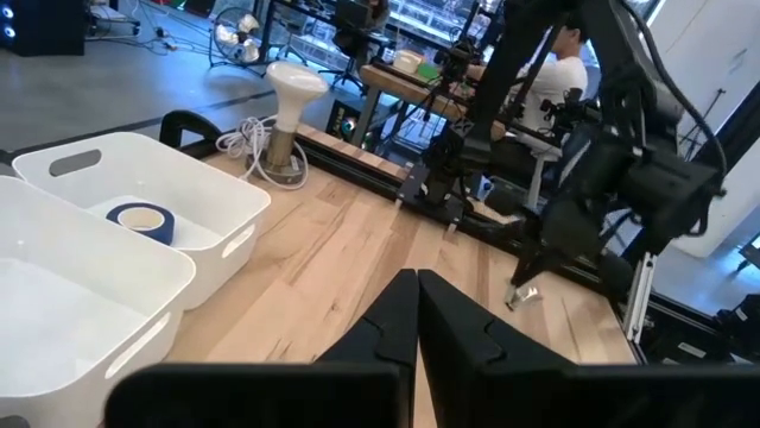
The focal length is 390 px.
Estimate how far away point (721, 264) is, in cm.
379.9
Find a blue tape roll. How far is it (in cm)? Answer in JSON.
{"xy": [146, 219], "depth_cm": 40.2}
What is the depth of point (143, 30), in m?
3.669
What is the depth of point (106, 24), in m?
3.335
